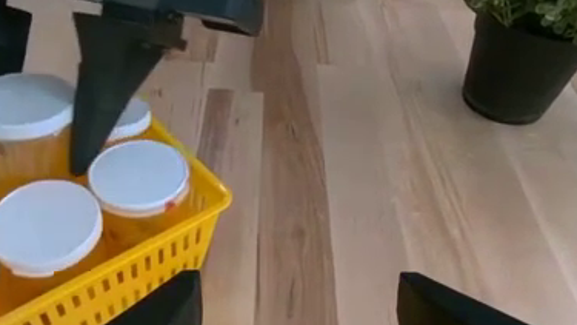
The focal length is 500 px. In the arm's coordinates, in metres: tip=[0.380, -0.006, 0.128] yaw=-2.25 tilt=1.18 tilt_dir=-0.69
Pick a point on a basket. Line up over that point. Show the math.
Basket: at (68, 318)
Going straight down, the gripper lands: below the picture
Error right in the picture ~ -0.090 m
Error up in the picture ~ 0.052 m
Picture right, in the arm's axes = (cos(yaw), sin(yaw)) = (cos(-2.25), sin(-2.25)) = (-0.628, -0.778)
Picture up, in the arm's axes = (-sin(yaw), cos(yaw)) = (0.778, -0.628)
Move = error right * picture right + error up * picture up = -0.090 * (-0.628, -0.778) + 0.052 * (0.778, -0.628) = (0.097, 0.037) m
Goal = tip + move = (0.380, -0.006) + (0.097, 0.037) = (0.477, 0.031) m
Length of the move = sqrt(0.097**2 + 0.037**2) = 0.104 m
Lined up before the move (within 0.02 m)? 0.104 >= 0.02, so no
